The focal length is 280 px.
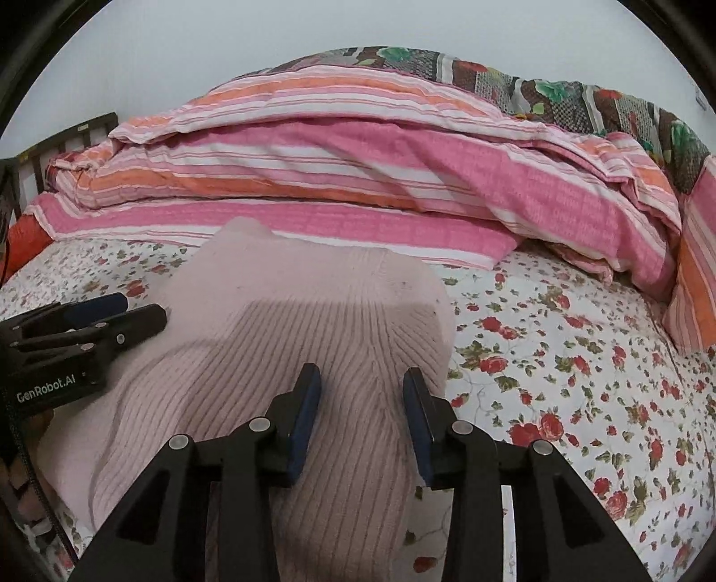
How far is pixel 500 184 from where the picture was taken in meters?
0.256

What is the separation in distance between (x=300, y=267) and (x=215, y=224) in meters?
0.207

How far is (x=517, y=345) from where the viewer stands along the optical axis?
0.189 metres

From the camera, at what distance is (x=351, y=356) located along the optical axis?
0.134 m

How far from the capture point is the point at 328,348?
0.452 ft

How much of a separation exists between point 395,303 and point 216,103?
402 mm

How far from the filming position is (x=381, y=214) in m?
0.321

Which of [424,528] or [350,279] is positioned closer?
[424,528]

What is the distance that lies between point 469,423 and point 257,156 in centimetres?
36.7

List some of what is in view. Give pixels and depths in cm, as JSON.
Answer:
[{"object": "pink ribbed knit garment", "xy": [314, 321], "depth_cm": 15.3}]

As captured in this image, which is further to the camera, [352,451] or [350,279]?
[350,279]

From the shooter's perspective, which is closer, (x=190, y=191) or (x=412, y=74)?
(x=412, y=74)

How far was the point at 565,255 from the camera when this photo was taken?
0.301m

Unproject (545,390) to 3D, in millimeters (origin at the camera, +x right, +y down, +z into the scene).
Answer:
(125, 58, 154)

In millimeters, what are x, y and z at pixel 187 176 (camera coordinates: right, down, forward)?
(-273, -199, 331)

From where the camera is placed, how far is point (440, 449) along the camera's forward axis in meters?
0.070

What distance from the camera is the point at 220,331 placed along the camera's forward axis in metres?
0.141

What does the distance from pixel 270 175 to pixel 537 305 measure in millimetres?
348
